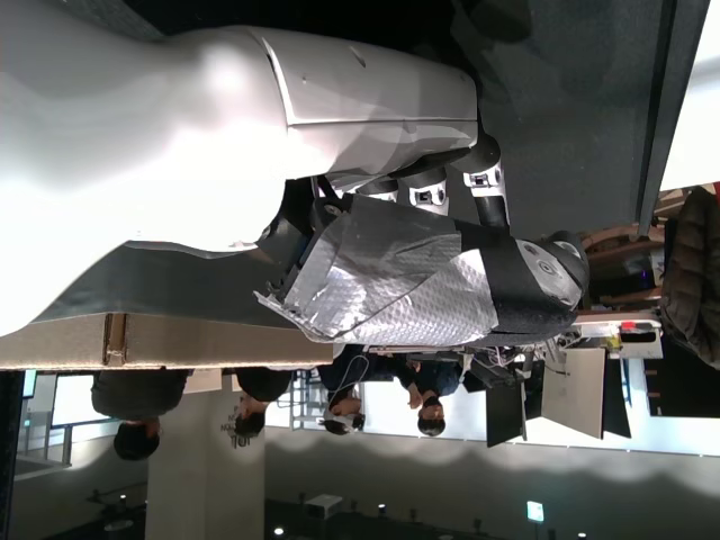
Does point (612,331) sit beyond the 98 cm mark from the camera? Write 1 for yes and 0 for no. 1
